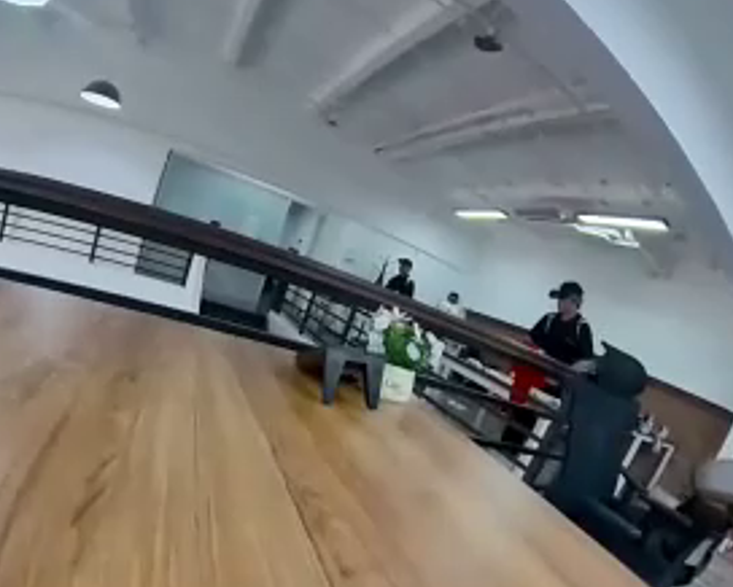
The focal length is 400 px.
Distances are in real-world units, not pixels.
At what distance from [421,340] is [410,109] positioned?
4.889 metres

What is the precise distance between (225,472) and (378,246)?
611.7 cm

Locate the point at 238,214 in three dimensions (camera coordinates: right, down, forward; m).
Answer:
(-1.806, -1.180, 5.792)

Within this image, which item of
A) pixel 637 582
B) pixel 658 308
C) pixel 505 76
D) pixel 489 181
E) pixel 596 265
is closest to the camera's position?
pixel 637 582

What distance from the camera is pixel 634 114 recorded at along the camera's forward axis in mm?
1643

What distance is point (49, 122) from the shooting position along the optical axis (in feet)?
15.471

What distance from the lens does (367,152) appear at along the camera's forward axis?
20.561 ft

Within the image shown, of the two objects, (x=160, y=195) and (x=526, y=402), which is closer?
(x=526, y=402)

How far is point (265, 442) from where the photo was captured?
45.0cm

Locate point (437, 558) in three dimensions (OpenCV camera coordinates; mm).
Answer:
(73, 252, 334)

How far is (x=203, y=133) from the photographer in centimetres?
543.1

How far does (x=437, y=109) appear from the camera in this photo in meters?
4.871

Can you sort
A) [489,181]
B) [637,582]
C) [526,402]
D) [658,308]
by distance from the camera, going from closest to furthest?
1. [637,582]
2. [526,402]
3. [658,308]
4. [489,181]

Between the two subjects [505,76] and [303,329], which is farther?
[303,329]

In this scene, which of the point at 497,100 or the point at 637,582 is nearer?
the point at 637,582

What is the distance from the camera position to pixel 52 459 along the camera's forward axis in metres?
0.267

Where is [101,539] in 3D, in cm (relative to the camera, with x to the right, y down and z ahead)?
(-18.2, 15.8, 20.9)

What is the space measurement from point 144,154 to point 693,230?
695.0cm

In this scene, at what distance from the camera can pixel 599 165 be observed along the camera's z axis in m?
4.224

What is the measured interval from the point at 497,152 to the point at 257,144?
3.177m

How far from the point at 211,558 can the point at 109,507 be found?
0.090 meters

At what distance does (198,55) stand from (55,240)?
3.177 metres

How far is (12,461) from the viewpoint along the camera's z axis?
0.240m
